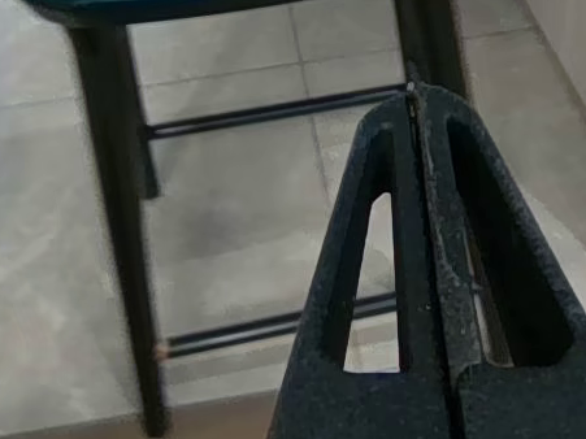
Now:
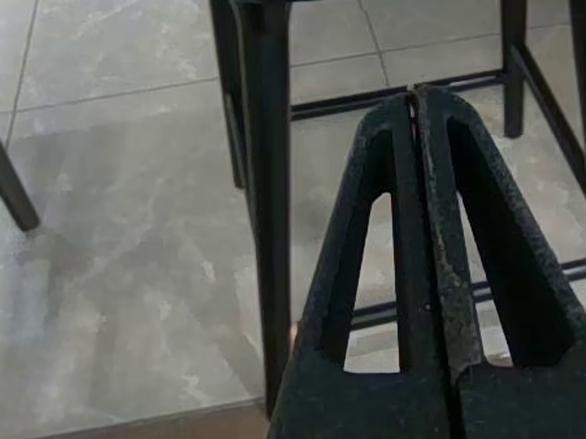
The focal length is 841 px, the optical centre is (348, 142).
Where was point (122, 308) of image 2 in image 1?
[17, 319]
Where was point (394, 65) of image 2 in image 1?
[315, 76]
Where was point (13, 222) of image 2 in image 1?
out of view
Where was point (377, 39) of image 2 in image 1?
[301, 50]
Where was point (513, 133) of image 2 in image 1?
hidden
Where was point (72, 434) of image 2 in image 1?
out of view
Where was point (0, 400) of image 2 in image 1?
out of view
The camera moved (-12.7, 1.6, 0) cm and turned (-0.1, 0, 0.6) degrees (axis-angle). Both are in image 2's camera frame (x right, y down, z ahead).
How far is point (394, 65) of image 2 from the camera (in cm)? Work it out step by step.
Match in image 1: (315, 76)
Lens distortion: small
Corrected for the turn = (315, 76) rotated by (0.1, 0, -0.6) degrees = (314, 75)
Disparity in x = 314 - 394 = -80 px
Pixels from centre = 314 - 348 = -34 px
Depth = (focal length · move right - pixels from centre · move ahead) / disparity = (841 · (-12.7) - (-34) · 0) / (-80) = (-10680.7 - 0) / (-80) = -10680.7 / (-80) = 133.5 cm
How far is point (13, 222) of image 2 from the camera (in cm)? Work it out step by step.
Match in image 1: out of view, so can't triangulate
Depth by eye ≈ 113.7 cm
